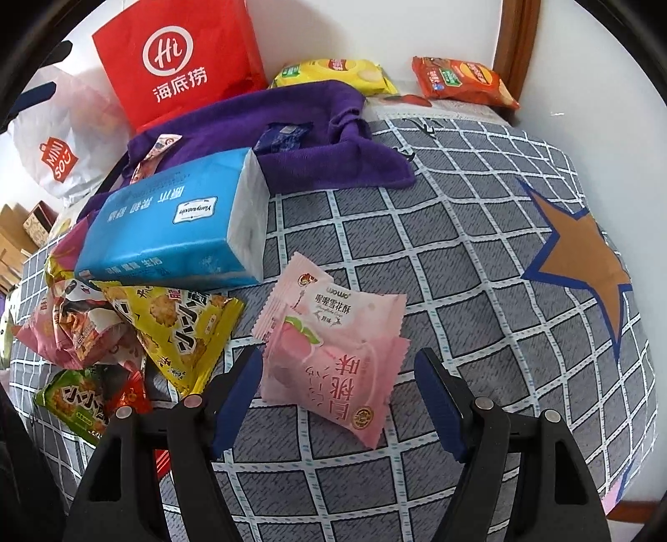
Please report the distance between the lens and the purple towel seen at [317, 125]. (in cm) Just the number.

23.8

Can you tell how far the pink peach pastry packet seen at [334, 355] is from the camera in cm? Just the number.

11.2

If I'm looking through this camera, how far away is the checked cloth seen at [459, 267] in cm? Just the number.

15.8

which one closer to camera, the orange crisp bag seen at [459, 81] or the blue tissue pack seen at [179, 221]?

blue tissue pack

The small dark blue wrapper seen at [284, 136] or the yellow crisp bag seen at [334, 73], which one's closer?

small dark blue wrapper

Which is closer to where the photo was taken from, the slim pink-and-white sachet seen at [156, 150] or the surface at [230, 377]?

surface at [230, 377]

